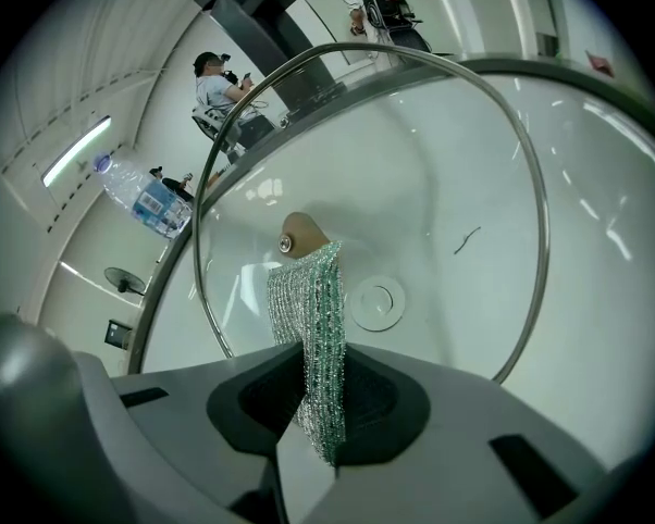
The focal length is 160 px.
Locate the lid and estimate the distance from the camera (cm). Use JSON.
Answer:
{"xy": [436, 197], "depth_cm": 12.9}

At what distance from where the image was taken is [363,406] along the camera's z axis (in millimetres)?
70

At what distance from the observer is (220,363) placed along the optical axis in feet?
0.208

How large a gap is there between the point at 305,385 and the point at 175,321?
19.9 cm

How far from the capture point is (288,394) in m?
0.075

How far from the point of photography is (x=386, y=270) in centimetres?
17.2

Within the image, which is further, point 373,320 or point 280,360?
point 373,320

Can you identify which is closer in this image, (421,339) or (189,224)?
(421,339)

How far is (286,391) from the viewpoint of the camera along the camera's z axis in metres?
0.074

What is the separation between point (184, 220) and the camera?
0.212 metres

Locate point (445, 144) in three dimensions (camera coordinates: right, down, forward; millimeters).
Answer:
(95, -94, 99)

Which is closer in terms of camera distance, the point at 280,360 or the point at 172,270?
the point at 280,360

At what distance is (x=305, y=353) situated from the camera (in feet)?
0.295

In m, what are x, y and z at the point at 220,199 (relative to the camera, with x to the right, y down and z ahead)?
(-0.143, -0.085, 0.189)

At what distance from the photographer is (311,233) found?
14.1 cm

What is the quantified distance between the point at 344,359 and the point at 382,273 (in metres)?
0.109

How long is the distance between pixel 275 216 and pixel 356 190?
9.2 cm

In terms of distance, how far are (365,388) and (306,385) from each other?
37 mm
